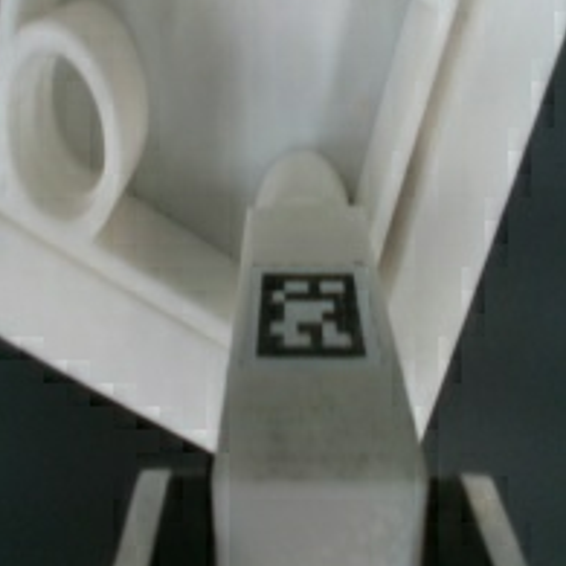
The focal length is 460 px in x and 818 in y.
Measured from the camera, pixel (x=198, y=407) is 139mm away.
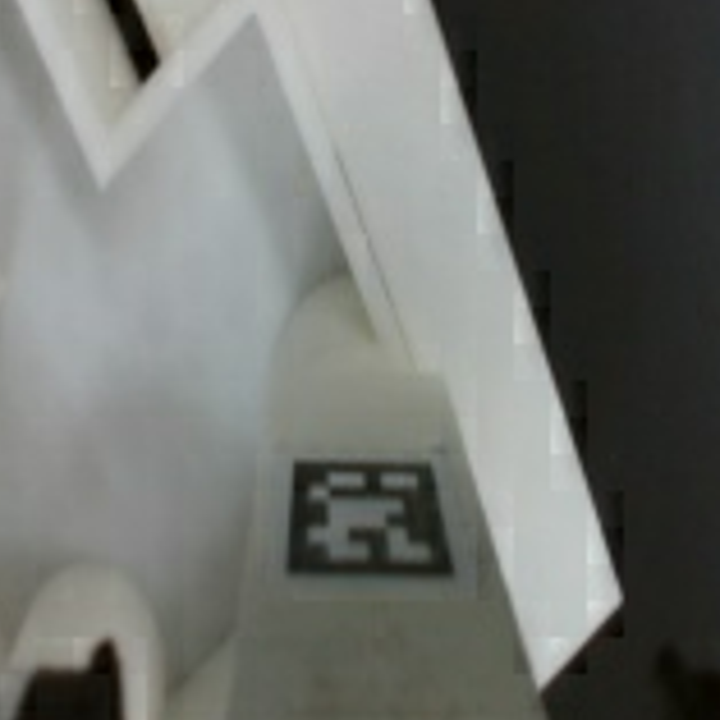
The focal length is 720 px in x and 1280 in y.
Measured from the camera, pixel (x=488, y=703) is 73mm away.
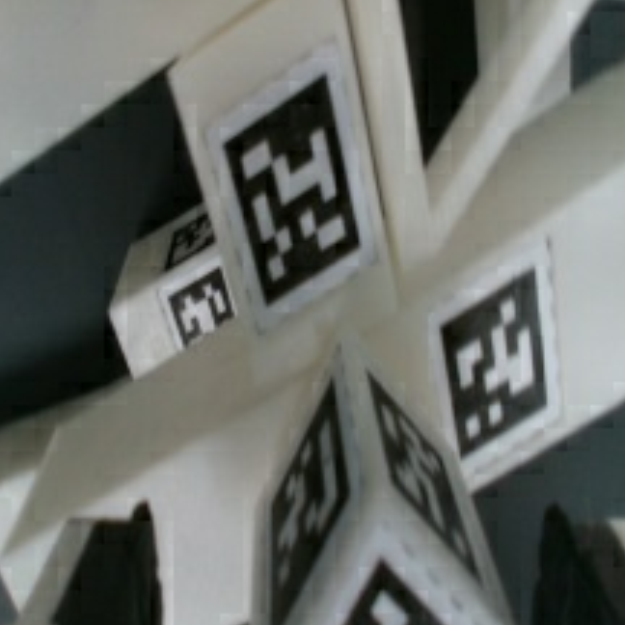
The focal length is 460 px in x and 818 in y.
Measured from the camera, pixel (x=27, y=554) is 99mm away.
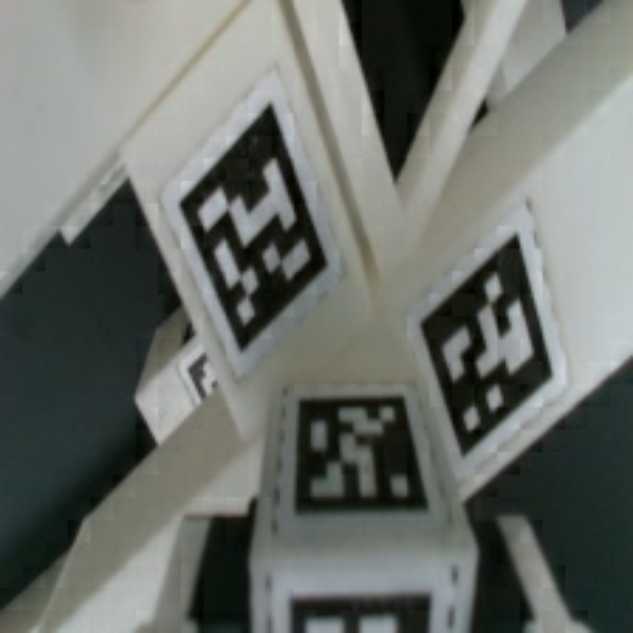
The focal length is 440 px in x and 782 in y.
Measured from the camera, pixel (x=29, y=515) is 216mm away.
